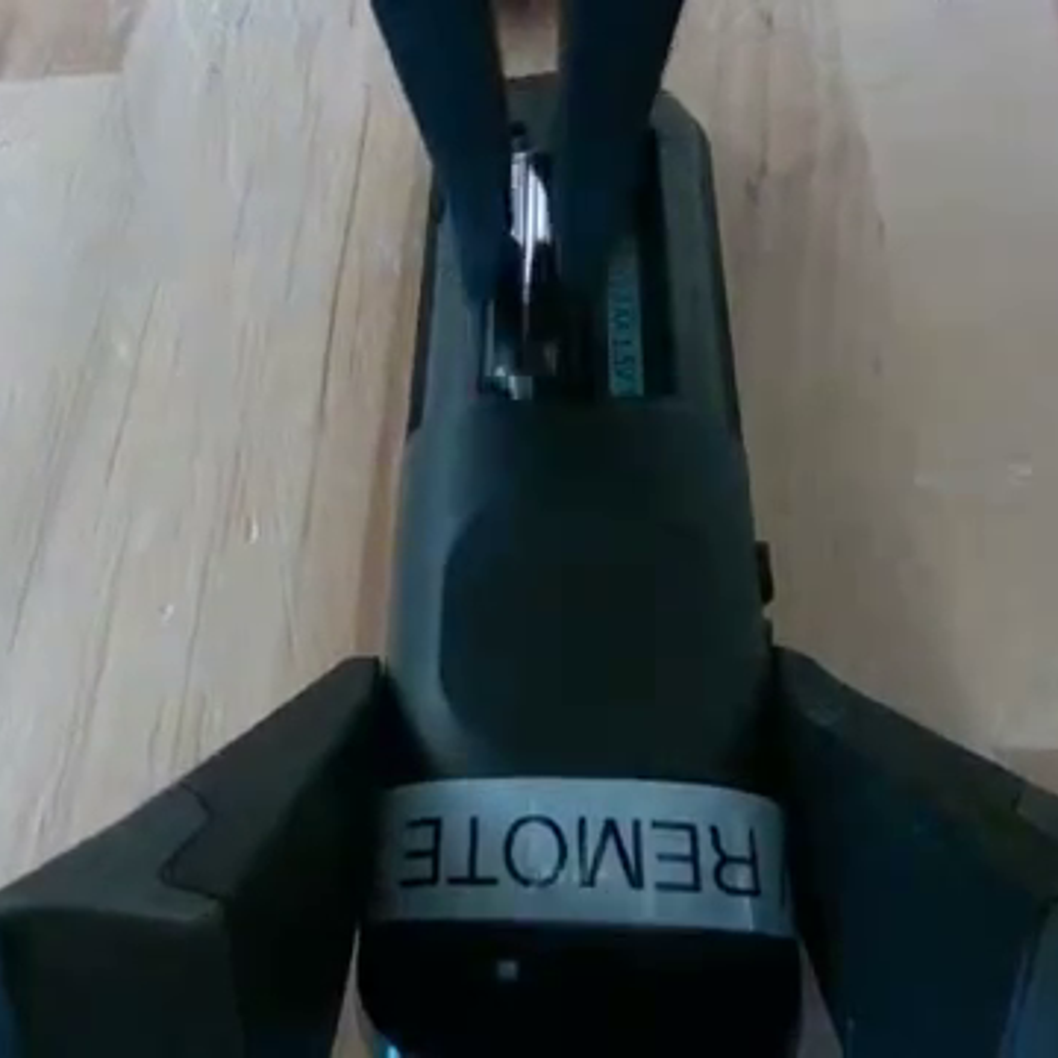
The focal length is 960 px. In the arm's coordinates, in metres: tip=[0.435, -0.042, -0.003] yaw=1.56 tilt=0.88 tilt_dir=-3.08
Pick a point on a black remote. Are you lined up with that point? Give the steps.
Black remote: at (571, 589)
Going straight down, the gripper lands at: (562, 702)
Gap right in the picture ≈ 0.002 m
Gap up in the picture ≈ 0.005 m
Picture right, in the arm's axes = (cos(yaw), sin(yaw)) = (cos(1.56), sin(1.56)) = (0.011, 1.000)
Picture up, in the arm's axes = (-sin(yaw), cos(yaw)) = (-1.000, 0.011)
Move = gap right · picture right + gap up · picture up = 0.002 · (0.011, 1.000) + 0.005 · (-1.000, 0.011) = (-0.005, 0.002) m
New position = tip + move = (0.435, -0.042) + (-0.005, 0.002) = (0.430, -0.040) m
Length of the move = √((-0.005)² + 0.002²) = 0.005 m
Lined up (within 0.02 m)? 0.005 < 0.02, so yes
